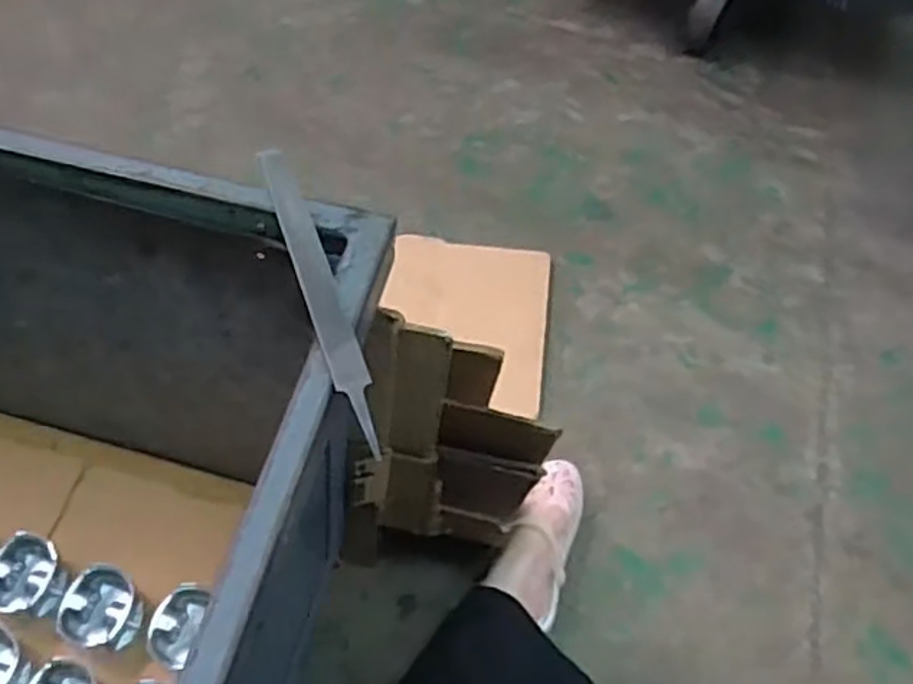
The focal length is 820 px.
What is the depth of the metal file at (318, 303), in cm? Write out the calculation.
Edges: (273, 150), (377, 459)
Physical span ~ 19.7 cm
Span in pixels = sqrt((377 - 273)**2 + (459 - 150)**2) = 326 px
Distance from the camera = focal length * physical span / span in pixels = 820 * 19.7 / 326 = 49.6 cm
